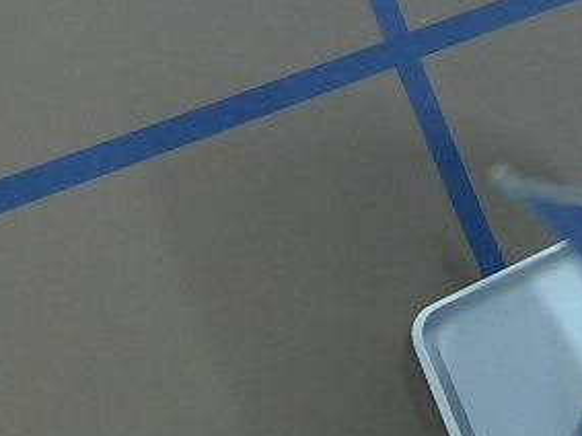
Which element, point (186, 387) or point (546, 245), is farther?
point (546, 245)

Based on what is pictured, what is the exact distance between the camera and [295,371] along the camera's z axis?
0.320 meters

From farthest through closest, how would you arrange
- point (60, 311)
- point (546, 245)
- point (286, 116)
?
point (546, 245) → point (286, 116) → point (60, 311)

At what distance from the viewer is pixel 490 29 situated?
1.151 feet

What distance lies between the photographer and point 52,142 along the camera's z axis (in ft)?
1.005

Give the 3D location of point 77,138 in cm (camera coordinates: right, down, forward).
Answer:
(-6.8, -2.5, 30.8)

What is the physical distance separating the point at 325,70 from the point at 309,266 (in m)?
0.068

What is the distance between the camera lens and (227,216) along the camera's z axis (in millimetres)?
318

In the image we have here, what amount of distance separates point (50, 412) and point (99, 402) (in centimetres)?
1.5

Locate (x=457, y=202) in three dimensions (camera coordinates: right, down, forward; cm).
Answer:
(6.0, -0.6, 34.1)

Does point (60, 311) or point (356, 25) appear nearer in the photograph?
point (60, 311)

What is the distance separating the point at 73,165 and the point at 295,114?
76 millimetres

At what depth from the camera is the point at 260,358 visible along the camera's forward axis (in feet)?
1.042

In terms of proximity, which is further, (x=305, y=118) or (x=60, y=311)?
(x=305, y=118)

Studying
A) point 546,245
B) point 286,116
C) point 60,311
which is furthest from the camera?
point 546,245

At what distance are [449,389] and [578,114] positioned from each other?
0.379 ft

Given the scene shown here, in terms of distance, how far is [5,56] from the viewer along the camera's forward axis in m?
0.305

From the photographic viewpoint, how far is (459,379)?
0.334 meters

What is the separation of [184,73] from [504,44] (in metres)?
0.121

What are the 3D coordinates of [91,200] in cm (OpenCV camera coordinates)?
(-6.3, -0.6, 30.7)

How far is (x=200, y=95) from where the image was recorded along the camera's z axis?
31.9cm

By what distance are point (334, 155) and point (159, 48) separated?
0.227 ft

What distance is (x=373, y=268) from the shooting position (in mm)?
331
